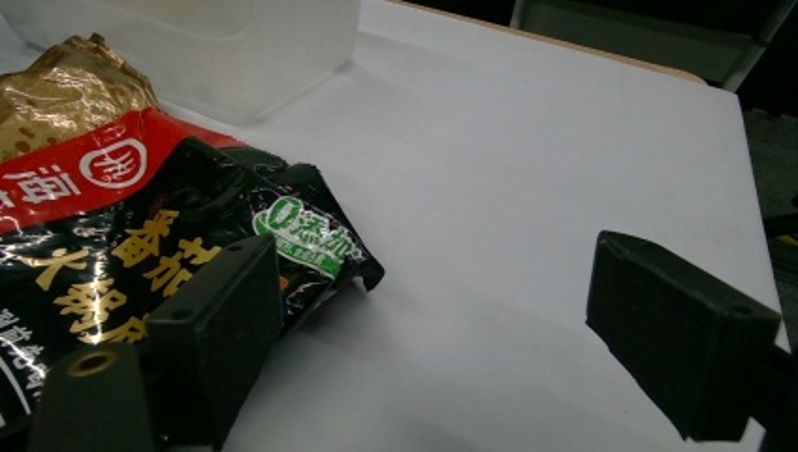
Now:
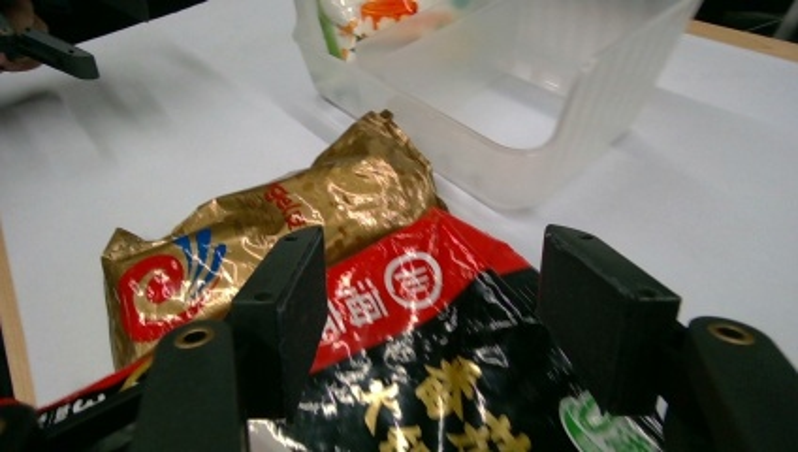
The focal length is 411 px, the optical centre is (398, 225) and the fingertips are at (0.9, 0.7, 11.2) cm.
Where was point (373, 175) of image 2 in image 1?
[69, 81]
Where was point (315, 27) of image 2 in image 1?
out of view
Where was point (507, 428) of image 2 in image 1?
[199, 244]
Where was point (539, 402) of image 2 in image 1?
[230, 217]
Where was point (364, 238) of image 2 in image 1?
[58, 139]
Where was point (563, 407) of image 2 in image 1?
[256, 218]
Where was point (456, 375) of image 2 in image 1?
[155, 225]
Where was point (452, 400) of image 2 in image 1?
[150, 245]
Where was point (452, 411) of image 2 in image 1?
[149, 254]
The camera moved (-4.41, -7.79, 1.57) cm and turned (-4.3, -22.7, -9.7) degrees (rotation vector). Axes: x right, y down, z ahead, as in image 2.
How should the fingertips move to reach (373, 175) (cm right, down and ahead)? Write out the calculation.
Same point in image 1: (69, 81)
Lens distortion: small
With the camera's turn undone = (69, 81) rotated by (4.3, 22.7, 9.7) degrees = (299, 42)
Parallax in y = 42 - 175 = -133 px
Pixels from centre = 42 - 225 = -183 px
Depth = (focal length * move down - pixels from centre * move ahead) / parallax = (411 * (-7.79) - (-183) * 1.57) / (-133) = (-3201.69 - (-287.31)) / (-133) = -2914.38 / (-133) = 21.9 cm
Right of the camera = (x - centre x) * depth / focal length = (373 - 398) * 21.9 / 411 = -1.3 cm
Down from the camera = (y - centre y) * depth / focal length = (175 - 225) * 21.9 / 411 = -2.7 cm
From the fingertips = (right, down, depth) - fingertips = (-1.3, -2.7, 21.9) - (0.9, 0.7, 11.2) = (-2.2, -3.4, 10.7) cm
Between the fingers? no
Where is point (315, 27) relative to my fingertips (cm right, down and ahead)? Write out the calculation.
Same point in image 1: out of view, so can't triangulate
Depth: about 30.1 cm
Right of the camera: about -6.1 cm
Down from the camera: about -14.7 cm
From the fingertips = (right, down, depth) - fingertips = (-6.1, -14.7, 30.1) - (0.9, 0.7, 11.2) = (-7.0, -15.4, 18.9) cm
Between the fingers? no
